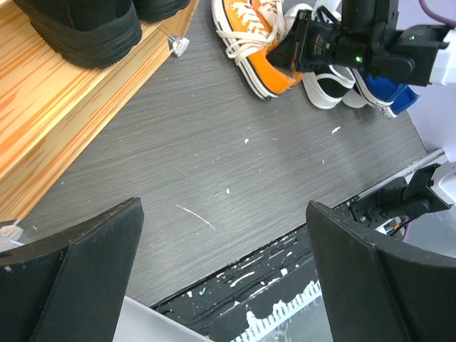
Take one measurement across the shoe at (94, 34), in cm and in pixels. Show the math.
Physical size ≈ 10.2 cm
Endpoints: (39, 34), (141, 34)
Size in the image = 141 - 39 = 102 px
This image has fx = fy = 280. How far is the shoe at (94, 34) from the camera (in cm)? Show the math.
Distance = focal length · physical size / size in the image = 280 · 10.2 / 102 = 28.0 cm
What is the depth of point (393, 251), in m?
0.080
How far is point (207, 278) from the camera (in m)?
0.457
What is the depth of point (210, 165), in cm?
49.8
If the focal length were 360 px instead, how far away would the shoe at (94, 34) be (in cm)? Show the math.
Distance = focal length · physical size / size in the image = 360 · 10.2 / 102 = 36.0 cm
